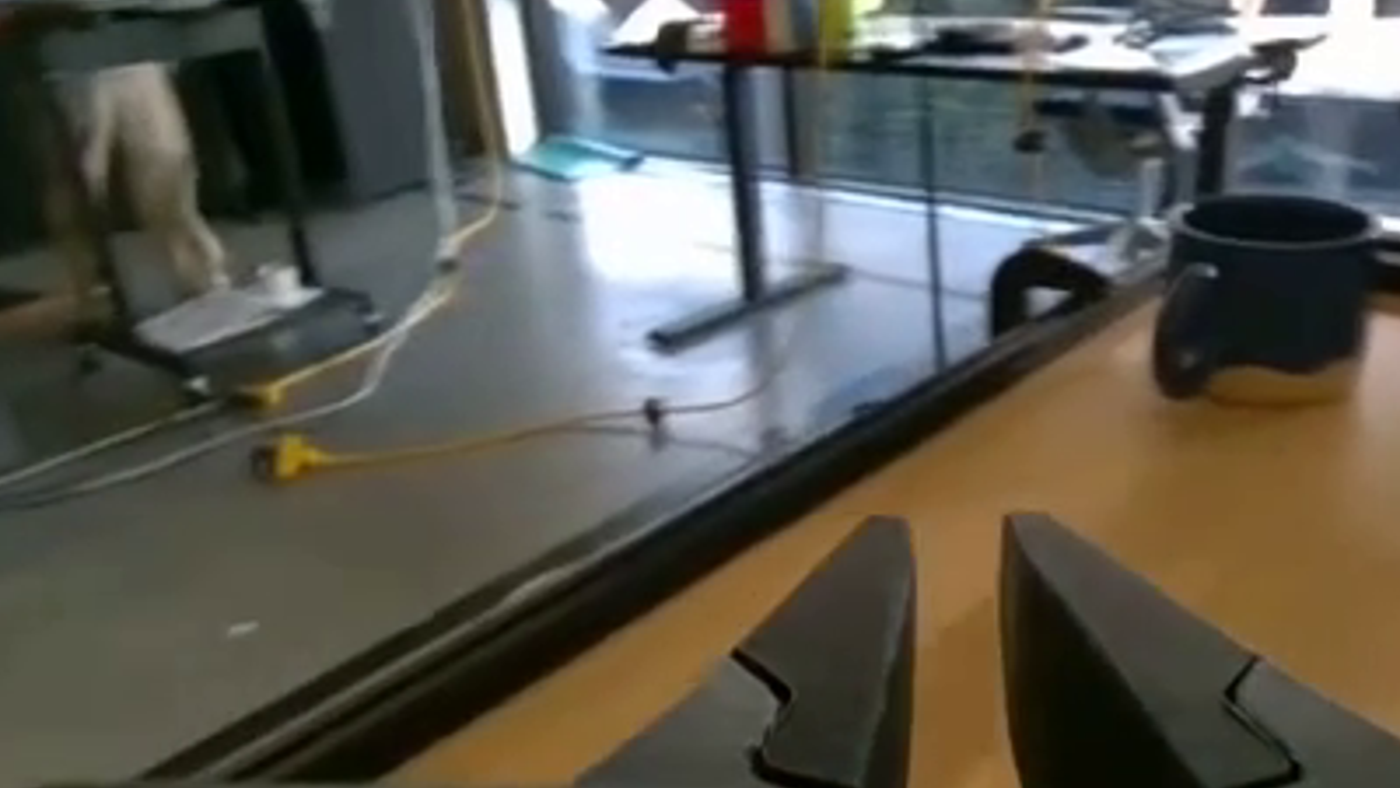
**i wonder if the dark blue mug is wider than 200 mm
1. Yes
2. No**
2

